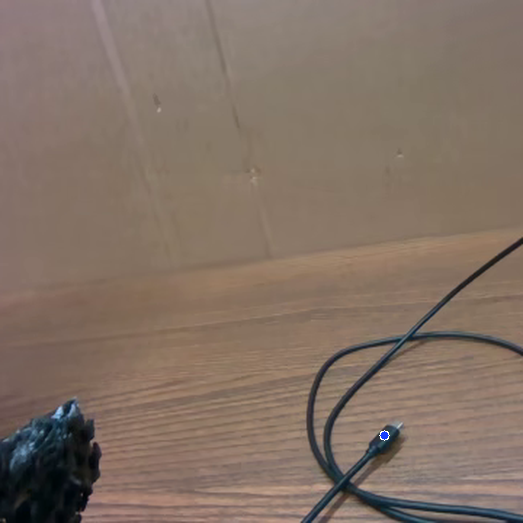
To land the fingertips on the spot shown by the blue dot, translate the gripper 0.036 m right, 0.170 m down and 0.170 m forward.
